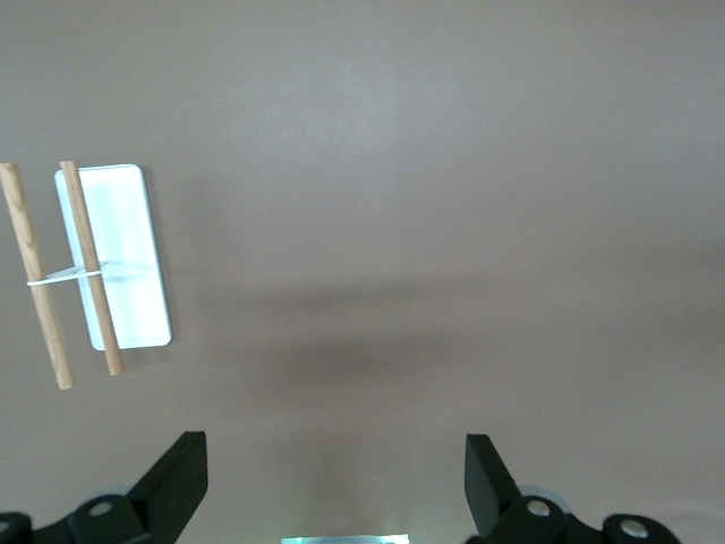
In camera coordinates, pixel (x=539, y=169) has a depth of 55.6 centimetres.
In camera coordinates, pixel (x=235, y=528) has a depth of 67.1 centimetres.
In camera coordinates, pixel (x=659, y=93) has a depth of 53.6 centimetres.
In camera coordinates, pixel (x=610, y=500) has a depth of 66.8 centimetres.
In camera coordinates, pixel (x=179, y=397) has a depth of 61.9 centimetres.
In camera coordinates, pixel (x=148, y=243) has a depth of 56.4 centimetres.
